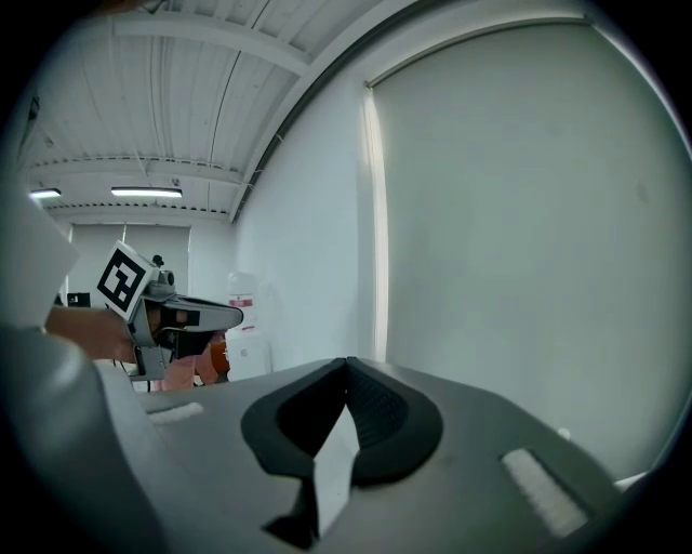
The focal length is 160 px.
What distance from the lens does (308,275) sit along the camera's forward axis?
899mm

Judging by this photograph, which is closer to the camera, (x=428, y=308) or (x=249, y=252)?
(x=428, y=308)

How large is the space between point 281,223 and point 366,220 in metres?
0.831

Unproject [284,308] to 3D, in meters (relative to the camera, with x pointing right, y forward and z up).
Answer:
(-0.449, 1.145, -0.244)

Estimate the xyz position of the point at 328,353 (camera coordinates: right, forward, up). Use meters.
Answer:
(-0.091, 0.775, -0.390)

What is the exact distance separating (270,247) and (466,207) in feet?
4.663

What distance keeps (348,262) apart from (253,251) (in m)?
1.683

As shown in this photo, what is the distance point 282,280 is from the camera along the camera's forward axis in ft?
3.841

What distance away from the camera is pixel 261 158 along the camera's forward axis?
1.606 metres

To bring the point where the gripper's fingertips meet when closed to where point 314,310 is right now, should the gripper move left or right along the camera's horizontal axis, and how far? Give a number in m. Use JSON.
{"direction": "left", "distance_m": 0.166}

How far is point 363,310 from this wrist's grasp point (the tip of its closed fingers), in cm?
54.6

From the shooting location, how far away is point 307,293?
90.8 centimetres

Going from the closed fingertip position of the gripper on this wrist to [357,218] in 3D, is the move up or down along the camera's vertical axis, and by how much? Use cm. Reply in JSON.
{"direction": "up", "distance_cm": 28.7}

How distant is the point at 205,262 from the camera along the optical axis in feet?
10.887

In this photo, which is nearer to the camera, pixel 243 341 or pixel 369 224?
pixel 369 224

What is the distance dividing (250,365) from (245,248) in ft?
5.952

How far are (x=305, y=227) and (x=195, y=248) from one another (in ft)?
13.590

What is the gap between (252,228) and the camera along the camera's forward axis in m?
1.999

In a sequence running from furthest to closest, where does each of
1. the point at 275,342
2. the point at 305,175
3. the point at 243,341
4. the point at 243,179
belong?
1. the point at 243,179
2. the point at 275,342
3. the point at 243,341
4. the point at 305,175

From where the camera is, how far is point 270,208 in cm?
142.5

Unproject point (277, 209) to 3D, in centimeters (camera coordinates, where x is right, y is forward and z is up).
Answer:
(-59.3, 129.5, 57.1)

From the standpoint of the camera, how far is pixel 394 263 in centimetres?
67.3

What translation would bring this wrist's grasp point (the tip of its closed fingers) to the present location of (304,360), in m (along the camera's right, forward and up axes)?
(-0.257, 0.843, -0.485)

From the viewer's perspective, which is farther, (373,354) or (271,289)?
(271,289)

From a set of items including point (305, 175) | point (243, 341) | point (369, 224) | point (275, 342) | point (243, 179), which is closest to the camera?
point (369, 224)

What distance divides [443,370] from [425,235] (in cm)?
51.1

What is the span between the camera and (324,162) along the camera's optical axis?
0.808 metres
